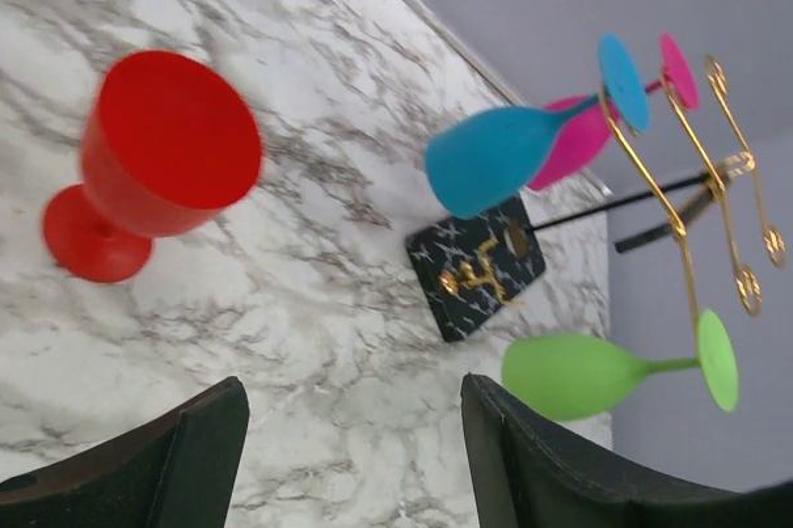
By how much should the gripper move forward to bring its tips level with the red cup near <171, 151>?
1) 0.143 meters
2) 0.101 meters

1) 0.143 meters

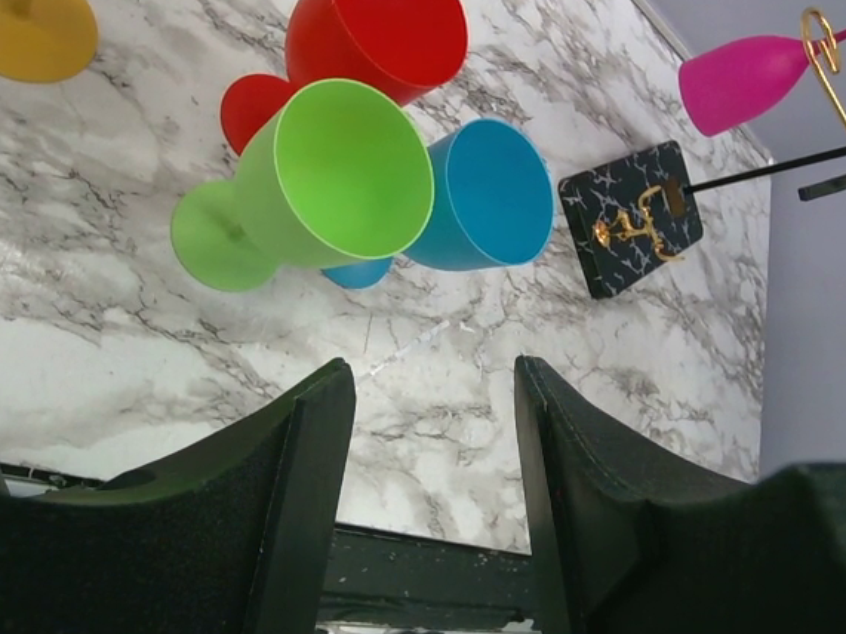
By how much should the gripper move forward to bring its tips level with the red cup near <378, 21>?
1) 0.251 meters
2) 0.163 meters

1) 0.251 meters

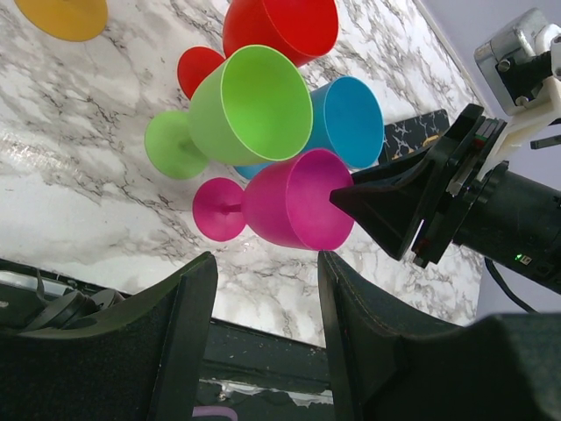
By how much should the gripper move forward to bring its tips level with the green cup near <250, 117>?
1) 0.040 meters
2) 0.111 meters
3) 0.185 meters
4) 0.067 meters

3) 0.185 meters

